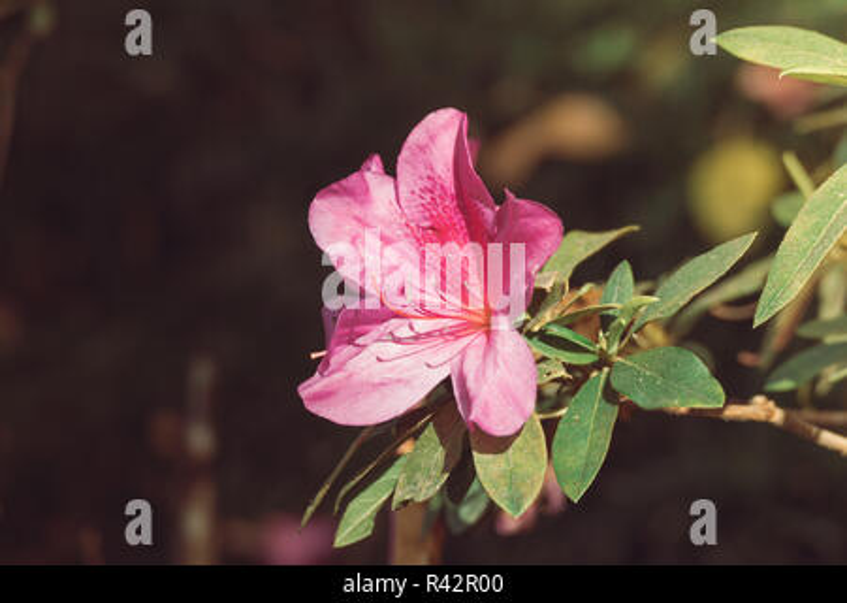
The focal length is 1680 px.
the green leaf at (584, 438) len (cm) = 2.4
the green leaf at (584, 438) physical width (cm) = 1.0
camera depth of the pink petal at (384, 372) (cm) = 32.2
